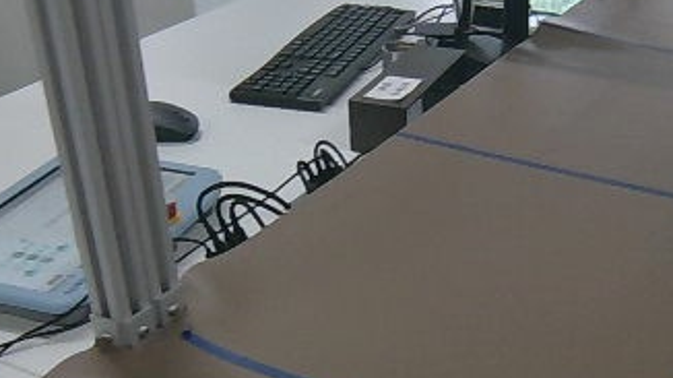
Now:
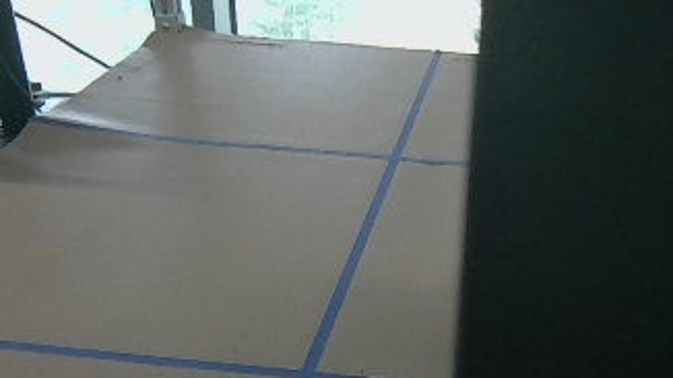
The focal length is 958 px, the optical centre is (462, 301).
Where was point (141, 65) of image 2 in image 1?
out of view
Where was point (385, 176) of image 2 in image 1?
out of view
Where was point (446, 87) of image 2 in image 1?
out of view
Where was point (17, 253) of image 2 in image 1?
[546, 113]
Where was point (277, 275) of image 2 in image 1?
out of view
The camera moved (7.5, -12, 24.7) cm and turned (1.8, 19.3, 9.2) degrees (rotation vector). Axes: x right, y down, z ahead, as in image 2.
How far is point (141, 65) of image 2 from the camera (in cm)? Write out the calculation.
In image 1: out of view, so can't triangulate
Depth by eye ≈ 122.0 cm
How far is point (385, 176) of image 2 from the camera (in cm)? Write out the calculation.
In image 1: out of view, so can't triangulate
Depth by eye ≈ 97.4 cm
